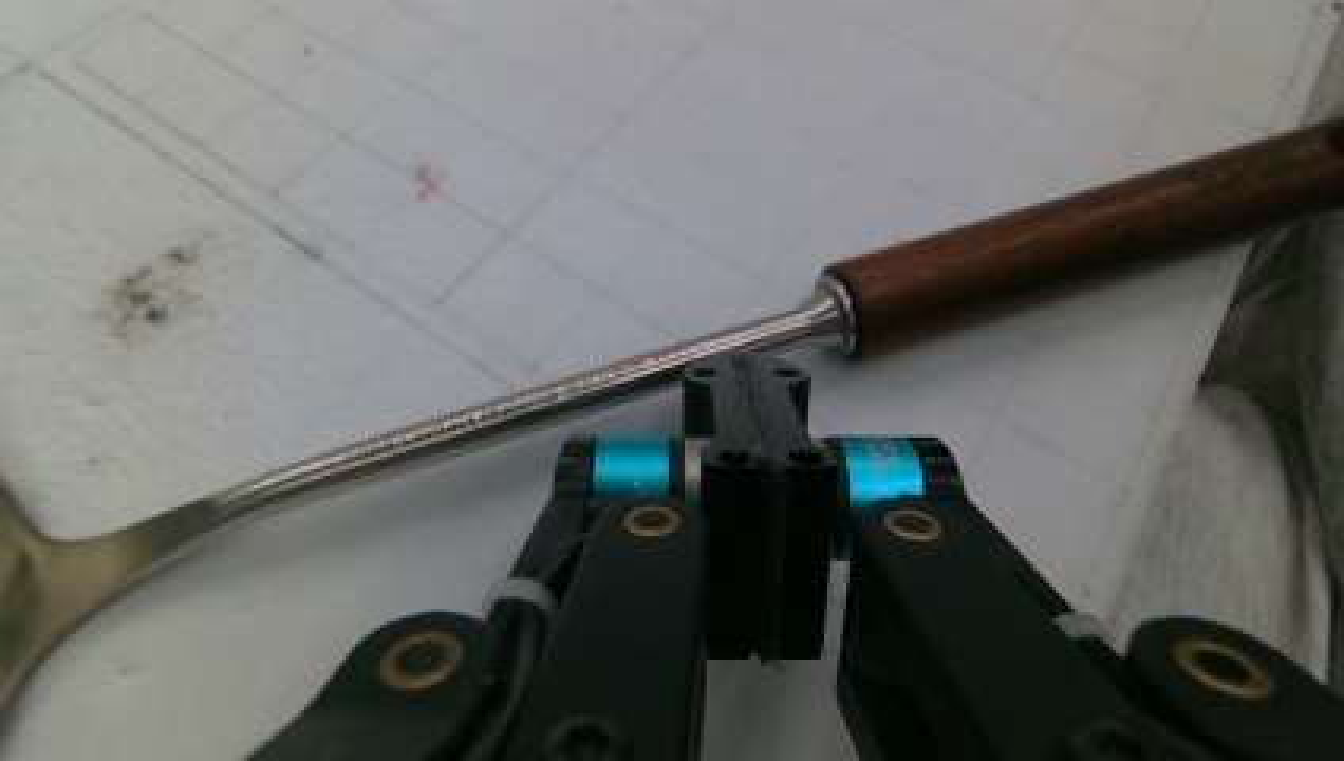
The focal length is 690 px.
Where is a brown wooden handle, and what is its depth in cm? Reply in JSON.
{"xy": [927, 283], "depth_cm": 12.1}
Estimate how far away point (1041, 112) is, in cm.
15.2
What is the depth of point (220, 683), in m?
0.096
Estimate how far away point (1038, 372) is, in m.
0.121
